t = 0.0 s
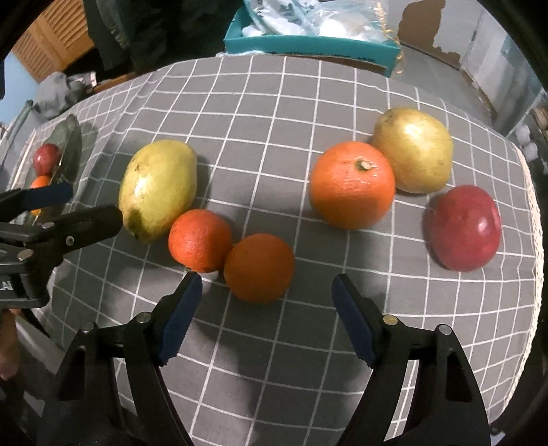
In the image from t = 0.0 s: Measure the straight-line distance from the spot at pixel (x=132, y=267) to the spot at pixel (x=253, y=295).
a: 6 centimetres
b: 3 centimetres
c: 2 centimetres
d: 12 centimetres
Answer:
d
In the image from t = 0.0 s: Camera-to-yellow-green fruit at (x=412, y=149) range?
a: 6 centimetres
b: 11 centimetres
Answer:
b
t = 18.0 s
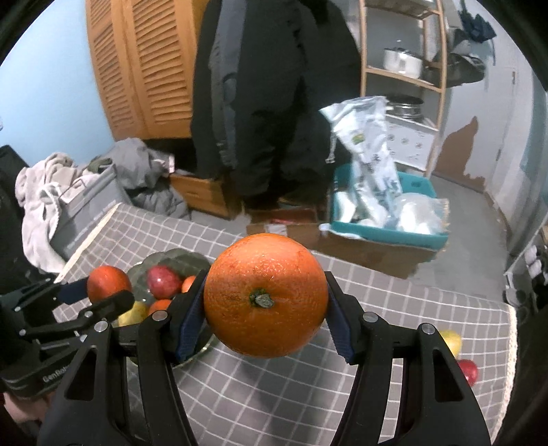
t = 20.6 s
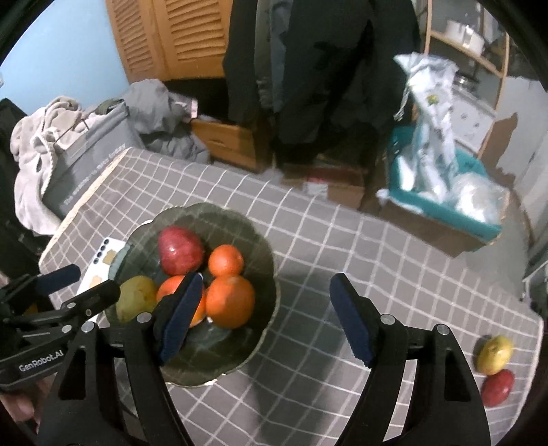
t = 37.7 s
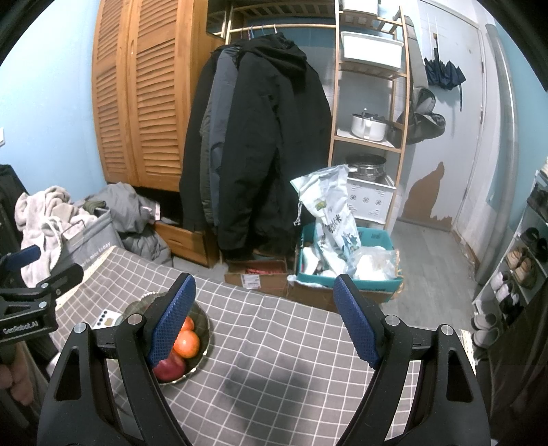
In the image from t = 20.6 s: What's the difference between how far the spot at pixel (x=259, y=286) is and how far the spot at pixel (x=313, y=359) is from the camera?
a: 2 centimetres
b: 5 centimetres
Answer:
b
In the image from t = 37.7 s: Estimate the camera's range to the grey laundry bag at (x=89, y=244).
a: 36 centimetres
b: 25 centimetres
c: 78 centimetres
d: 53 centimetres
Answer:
d
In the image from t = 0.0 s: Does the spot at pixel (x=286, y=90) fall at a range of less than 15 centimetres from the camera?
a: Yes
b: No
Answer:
b
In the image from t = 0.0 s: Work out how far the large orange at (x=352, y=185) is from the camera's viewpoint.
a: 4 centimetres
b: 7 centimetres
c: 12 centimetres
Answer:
c
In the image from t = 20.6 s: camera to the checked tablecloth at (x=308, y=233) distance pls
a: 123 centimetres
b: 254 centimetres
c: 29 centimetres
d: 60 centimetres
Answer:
c
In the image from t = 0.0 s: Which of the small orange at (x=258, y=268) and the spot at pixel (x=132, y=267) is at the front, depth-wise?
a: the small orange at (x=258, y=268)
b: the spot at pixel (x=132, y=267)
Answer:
a
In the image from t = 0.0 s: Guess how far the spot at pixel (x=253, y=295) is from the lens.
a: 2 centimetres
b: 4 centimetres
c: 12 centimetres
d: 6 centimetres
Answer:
c
